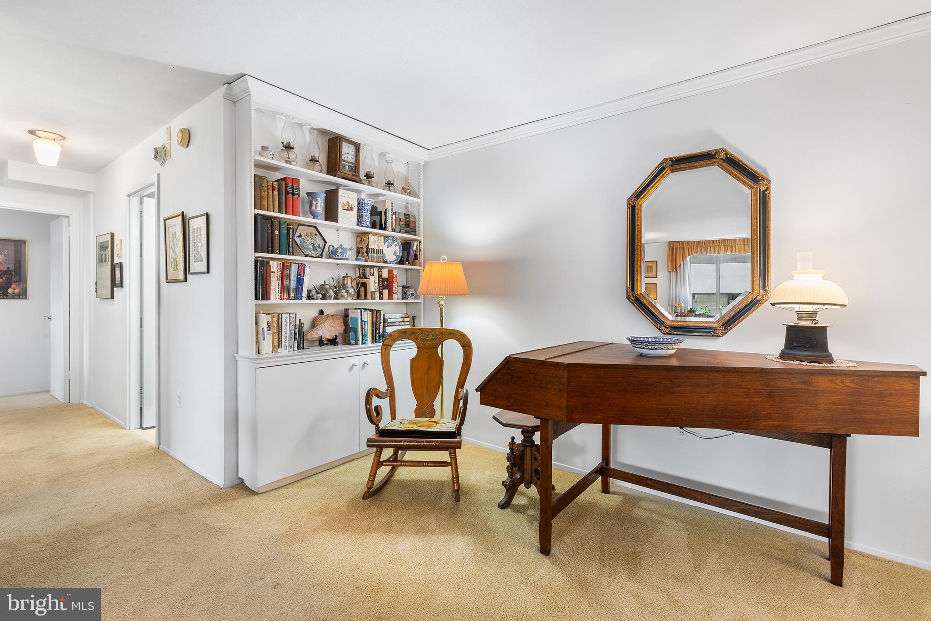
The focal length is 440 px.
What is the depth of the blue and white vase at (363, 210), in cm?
343.8
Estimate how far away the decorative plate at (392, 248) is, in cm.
372.9
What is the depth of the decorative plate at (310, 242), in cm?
319.3
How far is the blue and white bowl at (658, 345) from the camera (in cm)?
222.9
